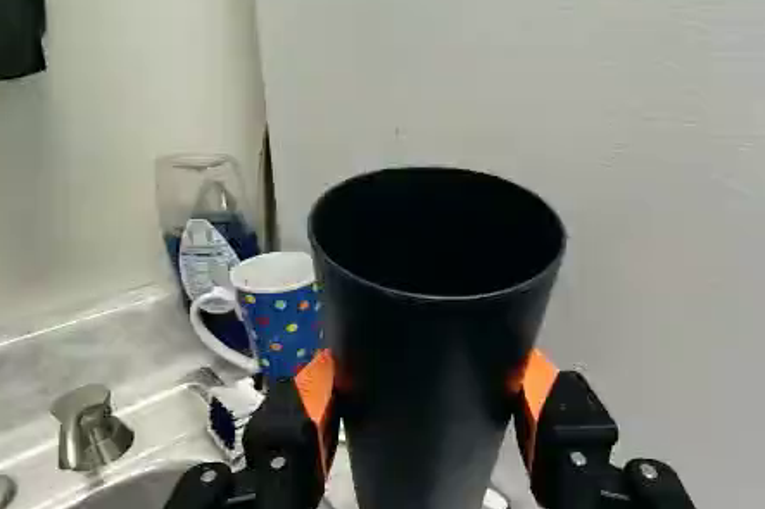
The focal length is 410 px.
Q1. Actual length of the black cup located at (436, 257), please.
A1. I'd say 14.2 centimeters.

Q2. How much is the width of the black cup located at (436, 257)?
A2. Around 6.6 centimeters, I'd say.

